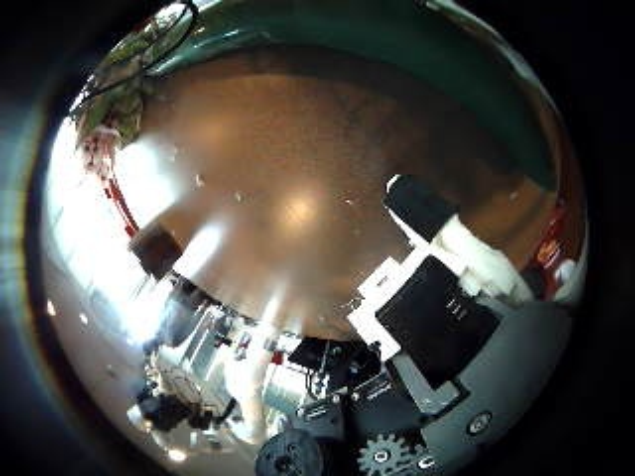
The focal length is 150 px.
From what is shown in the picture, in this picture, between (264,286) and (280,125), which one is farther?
(264,286)

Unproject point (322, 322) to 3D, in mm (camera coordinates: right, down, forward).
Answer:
(20, 169, 262)

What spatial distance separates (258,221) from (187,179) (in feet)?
0.295

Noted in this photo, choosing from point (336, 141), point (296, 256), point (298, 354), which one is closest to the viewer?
point (336, 141)

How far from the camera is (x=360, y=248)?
0.366ft

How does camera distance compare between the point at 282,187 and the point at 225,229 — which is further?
the point at 225,229

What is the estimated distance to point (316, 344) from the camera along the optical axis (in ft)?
1.757

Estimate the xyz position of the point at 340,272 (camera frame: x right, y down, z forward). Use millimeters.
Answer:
(27, 37, 139)

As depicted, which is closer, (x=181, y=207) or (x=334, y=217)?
(x=334, y=217)

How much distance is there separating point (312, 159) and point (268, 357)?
0.612 meters

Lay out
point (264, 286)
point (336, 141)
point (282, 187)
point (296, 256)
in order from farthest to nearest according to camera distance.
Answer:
1. point (264, 286)
2. point (296, 256)
3. point (282, 187)
4. point (336, 141)

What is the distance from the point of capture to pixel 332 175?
0.081 meters

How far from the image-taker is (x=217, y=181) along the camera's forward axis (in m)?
0.107

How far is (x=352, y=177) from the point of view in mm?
78

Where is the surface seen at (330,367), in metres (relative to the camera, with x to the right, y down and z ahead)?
(0.061, 0.451, 0.395)

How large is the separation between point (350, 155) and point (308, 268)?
11.1 centimetres

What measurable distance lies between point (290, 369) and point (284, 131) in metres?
4.261

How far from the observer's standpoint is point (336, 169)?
7.8 cm

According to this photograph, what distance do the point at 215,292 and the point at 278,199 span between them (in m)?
0.462

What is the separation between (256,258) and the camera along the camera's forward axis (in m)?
0.168

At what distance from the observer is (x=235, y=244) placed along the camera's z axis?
16.3 centimetres

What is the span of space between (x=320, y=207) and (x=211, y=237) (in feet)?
0.511

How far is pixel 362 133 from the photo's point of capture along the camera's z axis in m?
0.062
